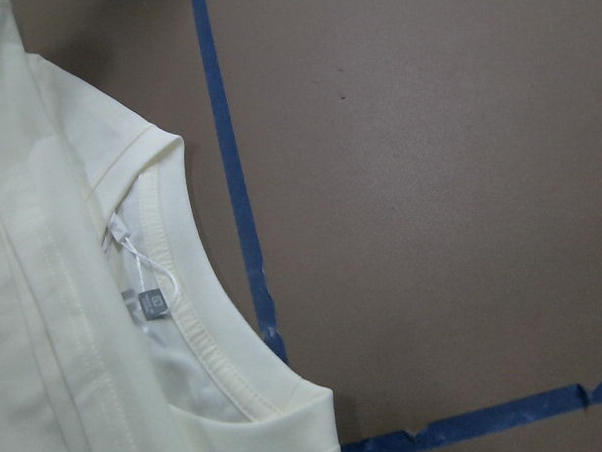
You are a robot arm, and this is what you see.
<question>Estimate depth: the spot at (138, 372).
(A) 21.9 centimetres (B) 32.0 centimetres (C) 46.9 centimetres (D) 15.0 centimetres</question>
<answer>A</answer>
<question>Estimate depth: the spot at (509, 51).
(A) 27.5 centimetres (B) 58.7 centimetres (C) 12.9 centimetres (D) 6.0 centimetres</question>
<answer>A</answer>
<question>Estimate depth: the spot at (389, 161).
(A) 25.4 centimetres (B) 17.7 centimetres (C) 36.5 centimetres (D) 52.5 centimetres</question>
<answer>A</answer>
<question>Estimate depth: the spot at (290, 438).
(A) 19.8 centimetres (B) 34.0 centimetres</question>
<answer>A</answer>
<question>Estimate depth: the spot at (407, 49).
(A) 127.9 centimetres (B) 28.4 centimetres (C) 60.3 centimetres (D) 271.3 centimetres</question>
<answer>B</answer>
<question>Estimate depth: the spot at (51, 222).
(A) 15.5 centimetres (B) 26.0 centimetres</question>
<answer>B</answer>
